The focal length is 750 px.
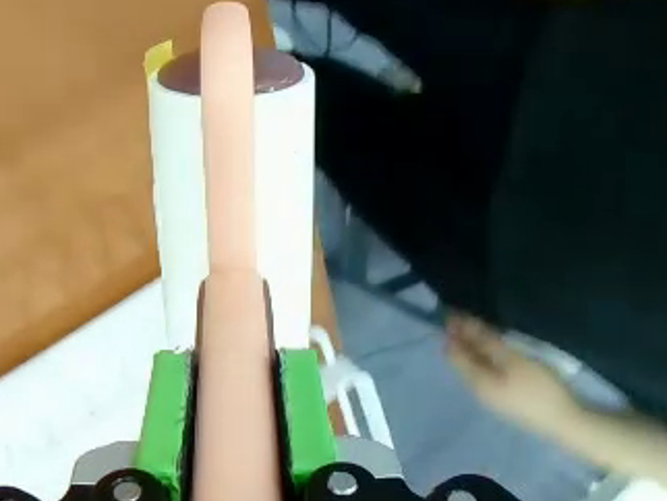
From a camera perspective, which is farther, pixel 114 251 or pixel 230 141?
pixel 114 251

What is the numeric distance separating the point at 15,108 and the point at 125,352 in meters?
0.164

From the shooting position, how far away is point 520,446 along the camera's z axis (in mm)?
2710

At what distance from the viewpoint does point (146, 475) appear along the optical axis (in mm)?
109

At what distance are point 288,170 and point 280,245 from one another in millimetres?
18

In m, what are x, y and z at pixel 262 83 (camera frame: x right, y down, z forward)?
(-0.016, -0.038, 0.170)

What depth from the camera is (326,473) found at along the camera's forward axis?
0.371 ft

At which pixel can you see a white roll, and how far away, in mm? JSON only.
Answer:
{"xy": [284, 191], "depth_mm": 176}

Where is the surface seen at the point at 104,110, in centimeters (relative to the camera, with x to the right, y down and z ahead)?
(-11.0, -6.8, 34.7)

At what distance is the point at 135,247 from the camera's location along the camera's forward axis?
15.53 inches

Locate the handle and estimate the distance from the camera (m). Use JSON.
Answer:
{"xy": [239, 475], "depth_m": 0.118}

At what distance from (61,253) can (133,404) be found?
0.402 feet

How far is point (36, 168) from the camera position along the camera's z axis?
1.110ft

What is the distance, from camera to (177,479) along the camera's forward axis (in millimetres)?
114

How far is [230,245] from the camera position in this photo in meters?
0.157

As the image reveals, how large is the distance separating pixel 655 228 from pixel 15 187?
1.238 feet

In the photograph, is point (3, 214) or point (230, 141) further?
point (3, 214)

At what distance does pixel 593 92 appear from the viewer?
48.1 cm
